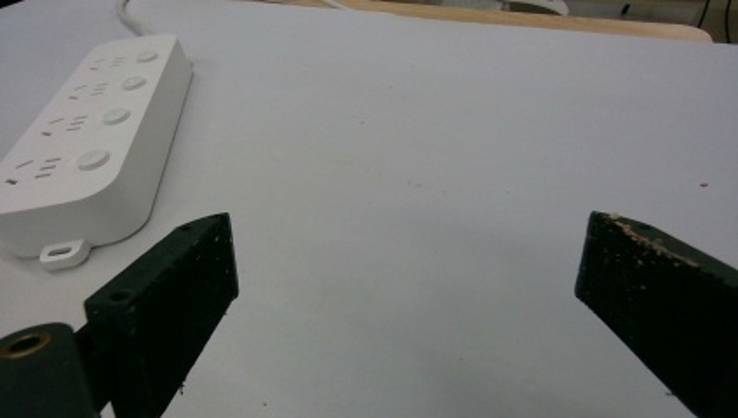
Depth estimate for the power strip seen at column 93, row 141, please. Report lengths in cm. Write numbers in words. Twenty centimetres
Depth of the spot at pixel column 712, row 195 from the viewer? Report lengths in cm. Write numbers in words. Eighteen centimetres
What's the camera depth reading for the spot at pixel column 291, row 218? Report lengths in cm. Write numbers in words. Nineteen centimetres
In this image, which is closer: the spot at pixel column 361, row 347 or the spot at pixel column 731, row 141? The spot at pixel column 361, row 347
What's the range from the camera to the spot at pixel column 439, row 145? Report lengths in cm. Write numbers in words. Twenty-three centimetres
Depth to the spot at pixel column 18, row 256, please. Report lengths in cm. Write numbers in words. Nineteen centimetres
Measure how far the power strip seen at column 93, row 141 and the spot at pixel column 439, row 145 are from each other. Report lengths in cm. Write numbers in words. Nineteen centimetres
Distance between the spot at pixel column 291, row 218 and the spot at pixel column 18, row 256 please
Report lengths in cm. Write numbers in words. Fourteen centimetres
